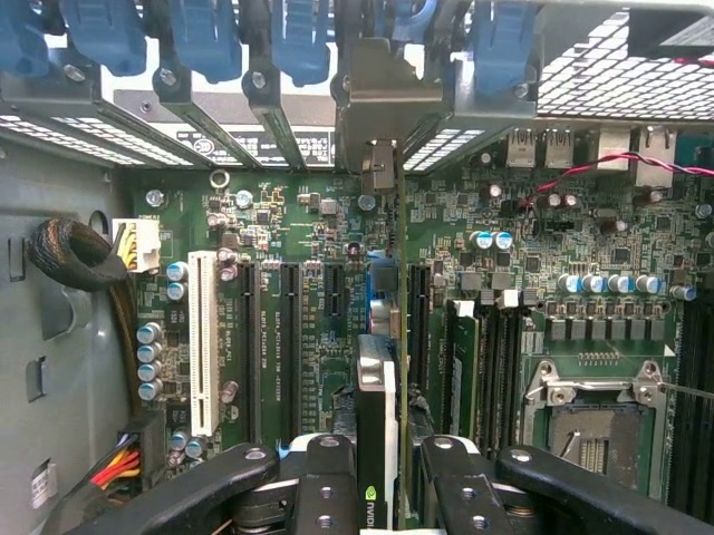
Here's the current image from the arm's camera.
<question>What is the direct line distance between point [260, 42] and point [50, 308]?
[A] 69mm [B] 237mm [C] 128mm</question>
<answer>C</answer>
<question>Does point [548, 198] appear deeper in the image than point [260, 42]?
[A] Yes [B] No</question>
<answer>A</answer>
<question>Where along the depth axis is point [542, 253], counting from the camera?
[A] 447mm [B] 312mm [C] 152mm [D] 218mm</question>
<answer>D</answer>
<question>What distance separates point [50, 308] from the camera?
[A] 539mm [B] 992mm [C] 159mm [D] 293mm</question>
<answer>C</answer>
